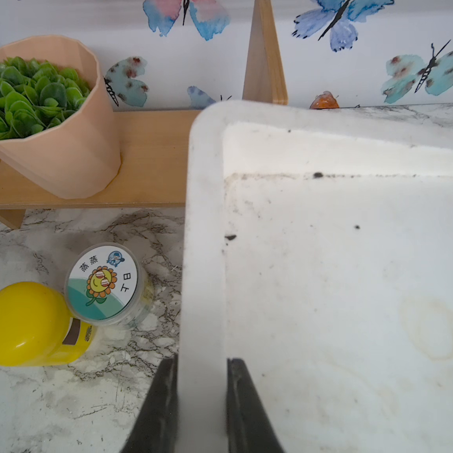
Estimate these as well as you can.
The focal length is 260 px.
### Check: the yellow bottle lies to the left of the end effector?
yes

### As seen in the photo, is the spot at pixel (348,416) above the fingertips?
no

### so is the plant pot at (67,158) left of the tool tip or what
yes

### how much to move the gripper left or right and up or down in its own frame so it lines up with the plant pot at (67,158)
left 124 mm, up 23 mm

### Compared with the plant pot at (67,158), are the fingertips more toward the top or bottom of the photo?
bottom

